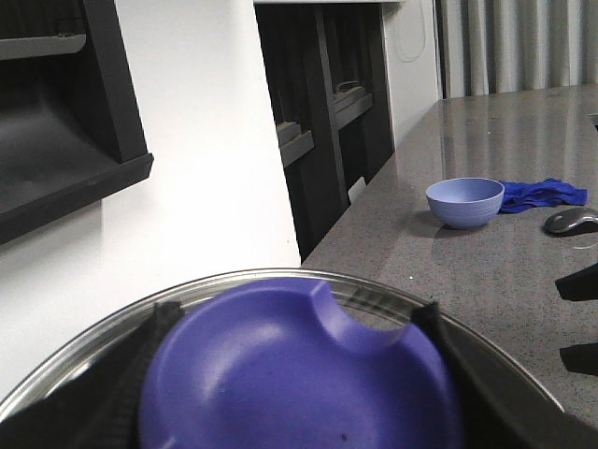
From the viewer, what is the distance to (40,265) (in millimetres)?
406

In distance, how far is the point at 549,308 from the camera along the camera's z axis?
25.63 inches

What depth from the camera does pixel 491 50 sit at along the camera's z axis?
7.758 feet

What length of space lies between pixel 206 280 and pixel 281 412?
5.38 inches

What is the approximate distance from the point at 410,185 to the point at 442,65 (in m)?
1.48

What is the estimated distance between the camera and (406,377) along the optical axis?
8.7cm

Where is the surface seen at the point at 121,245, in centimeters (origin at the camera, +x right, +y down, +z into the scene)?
(-18.8, 4.2, 49.0)

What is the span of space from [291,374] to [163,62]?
512mm

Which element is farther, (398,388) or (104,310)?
(104,310)

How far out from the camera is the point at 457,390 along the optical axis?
8.5 centimetres

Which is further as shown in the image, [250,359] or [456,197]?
[456,197]

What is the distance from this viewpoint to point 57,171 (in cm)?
36.8

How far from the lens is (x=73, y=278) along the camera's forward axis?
436mm

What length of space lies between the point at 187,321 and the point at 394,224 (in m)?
0.94

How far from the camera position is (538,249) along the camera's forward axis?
808 millimetres

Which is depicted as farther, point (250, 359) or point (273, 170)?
point (273, 170)

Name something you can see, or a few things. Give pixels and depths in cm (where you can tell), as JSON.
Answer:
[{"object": "blue cloth", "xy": [542, 194], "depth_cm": 97.5}, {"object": "blue bowl", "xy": [464, 200]}]

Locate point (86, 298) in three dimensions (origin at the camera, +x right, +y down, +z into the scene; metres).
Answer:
(-0.206, 0.090, 0.449)
